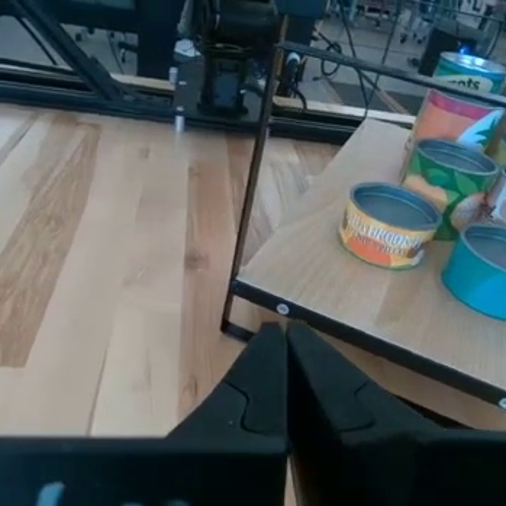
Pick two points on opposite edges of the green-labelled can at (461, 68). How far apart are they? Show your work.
Real size: about 6.4 cm
Opposite edges: (438, 62), (503, 81)
Size in the image = sqrt((503 - 438)^2 + (81 - 62)^2) = 68 px
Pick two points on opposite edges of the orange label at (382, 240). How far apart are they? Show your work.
Real size: about 5.9 cm
Opposite edges: (340, 225), (422, 254)
Size in the image = sqrt((422 - 340)^2 + (254 - 225)^2) = 87 px
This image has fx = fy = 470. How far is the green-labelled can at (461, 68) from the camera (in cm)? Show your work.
Depth = focal length * real size / size in the image = 470 * 6.4 / 68 = 44.2 cm
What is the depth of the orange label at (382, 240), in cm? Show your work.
Depth = focal length * real size / size in the image = 470 * 5.9 / 87 = 31.9 cm
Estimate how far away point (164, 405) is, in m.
0.258
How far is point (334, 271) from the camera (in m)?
0.308
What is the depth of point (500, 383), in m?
0.246
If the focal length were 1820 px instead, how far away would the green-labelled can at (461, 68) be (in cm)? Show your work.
Depth = focal length * real size / size in the image = 1820 * 6.4 / 68 = 171.3 cm
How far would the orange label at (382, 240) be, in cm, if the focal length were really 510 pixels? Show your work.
Depth = focal length * real size / size in the image = 510 * 5.9 / 87 = 34.6 cm
